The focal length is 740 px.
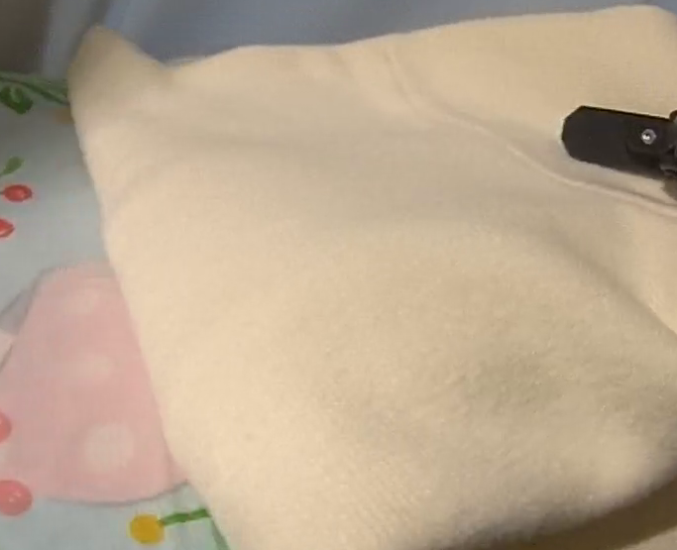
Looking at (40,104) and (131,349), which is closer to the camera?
(131,349)

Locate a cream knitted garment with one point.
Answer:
(449, 337)

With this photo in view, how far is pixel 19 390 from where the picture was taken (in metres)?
0.20

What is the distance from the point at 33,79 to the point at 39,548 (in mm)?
249

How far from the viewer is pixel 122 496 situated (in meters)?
0.18

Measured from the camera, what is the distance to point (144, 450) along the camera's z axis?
0.648 feet

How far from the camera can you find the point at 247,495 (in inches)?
6.05

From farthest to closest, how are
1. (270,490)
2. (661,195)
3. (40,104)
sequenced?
(40,104) > (661,195) > (270,490)

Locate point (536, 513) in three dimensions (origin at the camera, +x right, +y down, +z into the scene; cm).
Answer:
(4.4, 5.1, 15.2)

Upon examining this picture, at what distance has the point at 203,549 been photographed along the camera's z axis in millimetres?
180

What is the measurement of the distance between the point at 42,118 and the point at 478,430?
0.24 metres

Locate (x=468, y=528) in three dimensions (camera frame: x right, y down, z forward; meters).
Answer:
(0.028, 0.053, 0.149)

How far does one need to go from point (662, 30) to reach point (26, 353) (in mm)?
236

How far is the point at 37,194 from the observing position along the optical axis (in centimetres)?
26.9

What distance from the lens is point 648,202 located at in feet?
0.67

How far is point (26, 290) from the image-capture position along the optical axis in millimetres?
229

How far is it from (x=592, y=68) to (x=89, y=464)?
0.667 ft
